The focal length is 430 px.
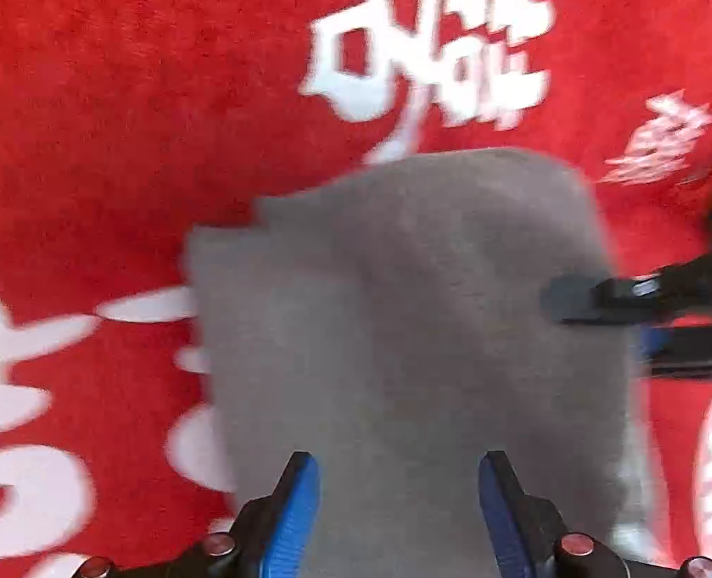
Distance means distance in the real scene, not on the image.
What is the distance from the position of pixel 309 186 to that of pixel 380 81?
0.263ft

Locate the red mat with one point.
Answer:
[45,119]

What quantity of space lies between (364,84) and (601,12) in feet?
0.682

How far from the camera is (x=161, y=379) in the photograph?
0.226 meters

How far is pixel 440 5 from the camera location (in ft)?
0.697

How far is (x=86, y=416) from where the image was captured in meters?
0.200

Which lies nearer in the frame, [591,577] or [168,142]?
[591,577]

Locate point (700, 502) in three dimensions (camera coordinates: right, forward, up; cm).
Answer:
(31.9, 25.9, -18.7)

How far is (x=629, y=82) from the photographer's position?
0.971 ft

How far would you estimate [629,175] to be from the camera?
1.284ft

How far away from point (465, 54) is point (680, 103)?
29.1cm

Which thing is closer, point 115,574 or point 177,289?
point 115,574

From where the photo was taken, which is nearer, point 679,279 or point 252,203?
point 679,279

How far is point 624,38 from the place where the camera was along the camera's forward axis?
10.28 inches

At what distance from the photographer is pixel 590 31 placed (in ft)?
0.827

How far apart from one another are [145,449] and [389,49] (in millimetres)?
263

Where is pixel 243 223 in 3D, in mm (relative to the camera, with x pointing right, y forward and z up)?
(-74, 273, 44)

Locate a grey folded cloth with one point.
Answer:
[416, 363]

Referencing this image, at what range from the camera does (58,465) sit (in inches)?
7.06
